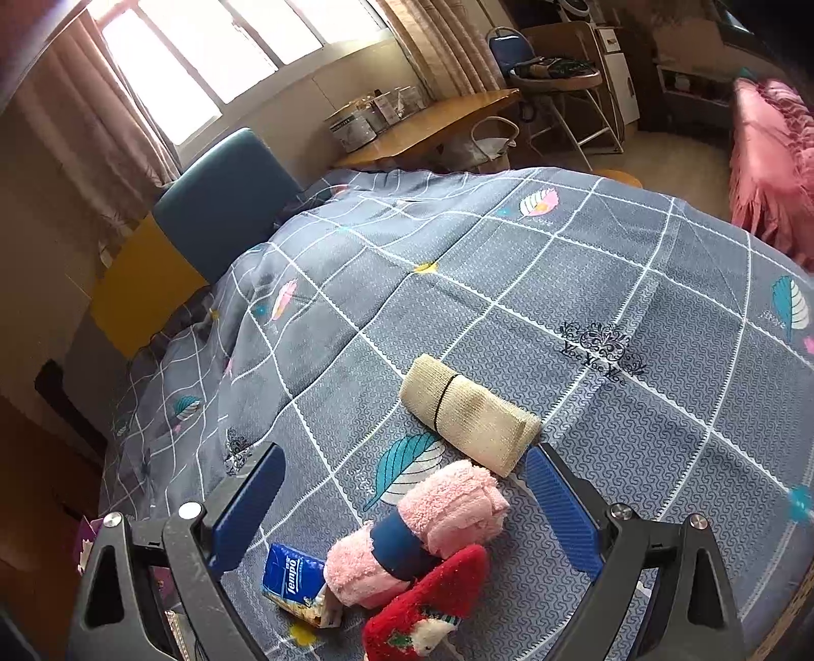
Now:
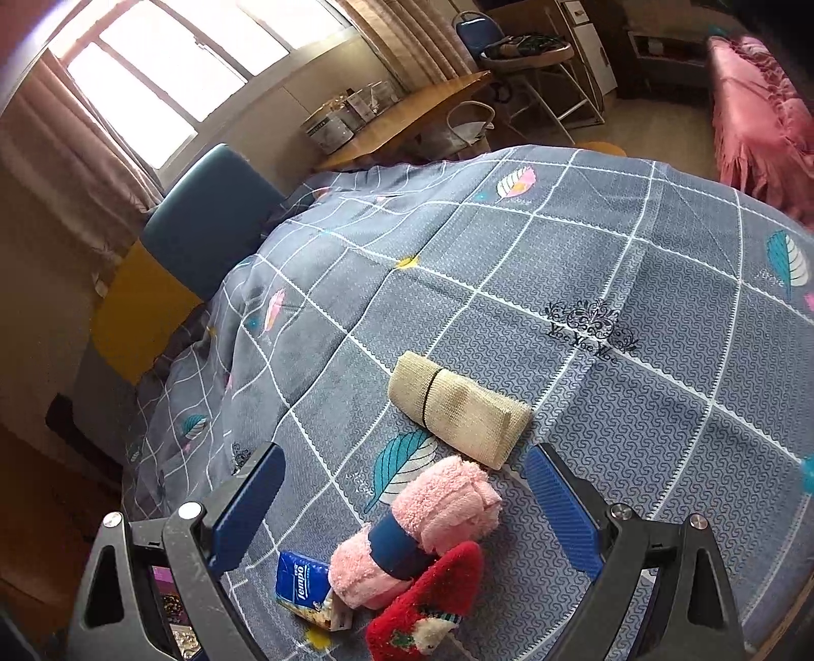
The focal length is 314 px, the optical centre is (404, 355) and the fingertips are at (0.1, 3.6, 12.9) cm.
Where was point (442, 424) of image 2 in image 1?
[454, 428]
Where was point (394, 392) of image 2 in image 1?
[407, 393]
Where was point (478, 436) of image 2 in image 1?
[491, 443]
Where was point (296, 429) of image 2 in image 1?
[297, 421]
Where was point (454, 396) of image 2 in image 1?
[470, 402]
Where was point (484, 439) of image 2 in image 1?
[496, 446]
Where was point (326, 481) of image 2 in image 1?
[325, 476]
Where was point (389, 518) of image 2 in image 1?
[395, 517]
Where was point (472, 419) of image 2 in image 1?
[486, 426]
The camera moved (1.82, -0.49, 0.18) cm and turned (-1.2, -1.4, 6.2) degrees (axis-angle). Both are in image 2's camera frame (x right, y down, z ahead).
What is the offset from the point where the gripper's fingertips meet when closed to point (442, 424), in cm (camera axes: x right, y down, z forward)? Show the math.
In image 1: (454, 428)
Lens distortion: small
Corrected for the turn = (454, 428) rotated by (1.2, 1.4, -6.2) degrees = (469, 415)
Disparity in x = 469 - 442 = 27 px
Pixels from centre = 469 - 404 = 65 px
Depth = (focal length * move right - pixels from centre * move ahead) / disparity = (314 * 1.82 - 65 * 0.18) / 27 = (571.48 - 11.7) / 27 = 559.78 / 27 = 20.7 cm
Right of the camera = (x - centre x) * depth / focal length = (442 - 404) * 20.7 / 314 = 2.5 cm
Down from the camera = (y - centre y) * depth / focal length = (424 - 355) * 20.7 / 314 = 4.5 cm
Offset = (right, down, depth) - fingertips = (2.5, 4.5, 20.7) - (0.1, 3.6, 12.9) = (2.4, 0.9, 7.8) cm
Would the fingertips close on that exact spot? no
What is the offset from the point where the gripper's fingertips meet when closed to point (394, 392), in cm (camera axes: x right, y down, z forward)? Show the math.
In image 1: (407, 393)
Lens distortion: small
Corrected for the turn = (407, 393) rotated by (1.2, 1.4, -6.2) degrees = (418, 385)
Disparity in x = 418 - 394 = 24 px
Pixels from centre = 418 - 404 = 14 px
Depth = (focal length * move right - pixels from centre * move ahead) / disparity = (314 * 1.82 - 14 * 0.18) / 24 = (571.48 - 2.52) / 24 = 568.96 / 24 = 23.7 cm
Right of the camera = (x - centre x) * depth / focal length = (394 - 404) * 23.7 / 314 = -0.8 cm
Down from the camera = (y - centre y) * depth / focal length = (392 - 355) * 23.7 / 314 = 2.8 cm
Offset = (right, down, depth) - fingertips = (-0.8, 2.8, 23.7) - (0.1, 3.6, 12.9) = (-0.9, -0.8, 10.8) cm
Would the fingertips close on that exact spot? no
